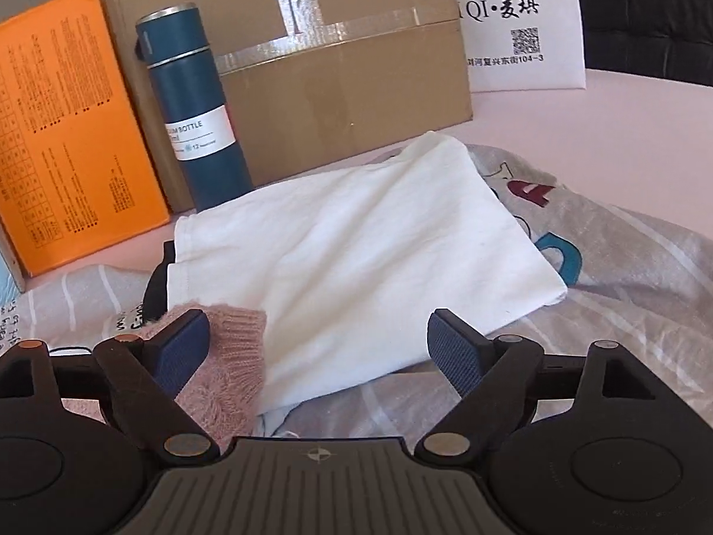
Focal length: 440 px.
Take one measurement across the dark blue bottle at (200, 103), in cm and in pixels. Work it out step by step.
Actual size ≈ 6.0 cm
Edge pixels: (163, 116), (224, 96)
Apparent size = √((224 − 163)² + (116 − 96)²) = 64 px
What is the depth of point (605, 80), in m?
0.613
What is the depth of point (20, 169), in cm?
40.3
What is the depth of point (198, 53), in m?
0.371
